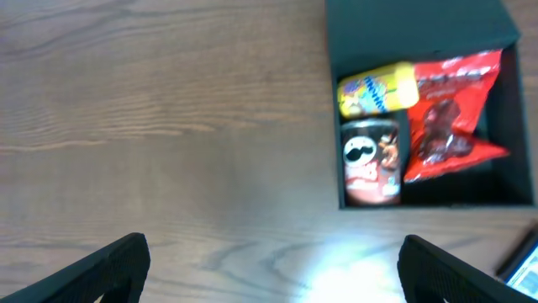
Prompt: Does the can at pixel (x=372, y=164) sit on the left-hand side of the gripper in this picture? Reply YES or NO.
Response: NO

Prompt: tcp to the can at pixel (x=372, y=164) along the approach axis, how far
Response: 21.4 centimetres

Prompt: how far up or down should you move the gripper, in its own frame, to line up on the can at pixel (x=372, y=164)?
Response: 8.4 centimetres down

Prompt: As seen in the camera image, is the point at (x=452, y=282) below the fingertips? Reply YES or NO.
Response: YES

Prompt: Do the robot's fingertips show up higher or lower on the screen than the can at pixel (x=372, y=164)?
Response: lower

